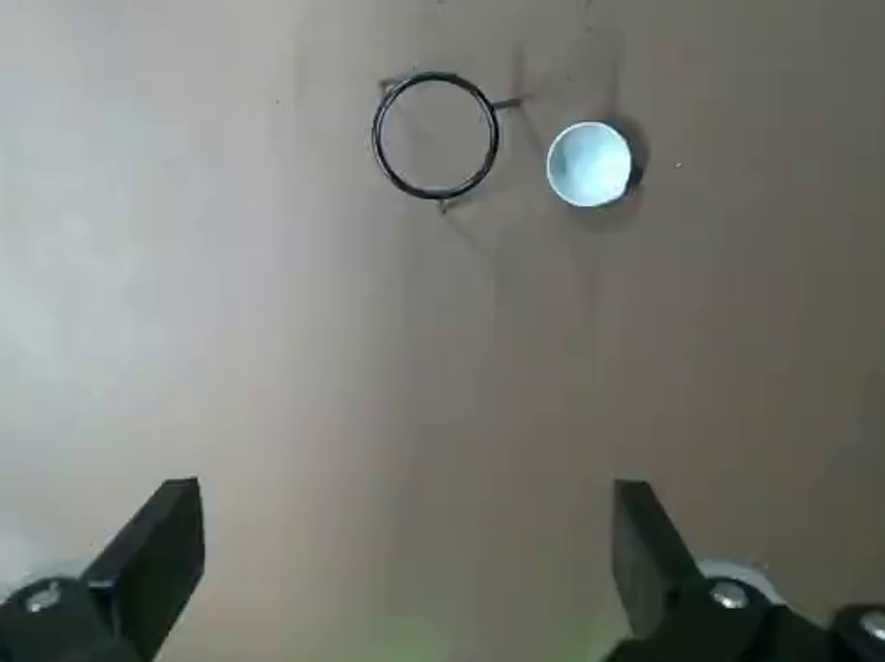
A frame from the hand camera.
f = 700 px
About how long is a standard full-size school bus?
About 11 to 14 metres
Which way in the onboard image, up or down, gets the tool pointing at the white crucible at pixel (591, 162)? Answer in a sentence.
The gripper should go up.
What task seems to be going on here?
Possibly placing the white cup on the ring stand
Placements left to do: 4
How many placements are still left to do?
There are 4 placements left to do.
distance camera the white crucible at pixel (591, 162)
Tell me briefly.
22.1 inches, roughly.
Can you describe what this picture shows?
A black ring on short legs and a small white cup-like object sit on a plain brownish-grey surface, with two dark gripper fingers at the bottom edge.
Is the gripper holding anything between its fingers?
No, nothing is between them.
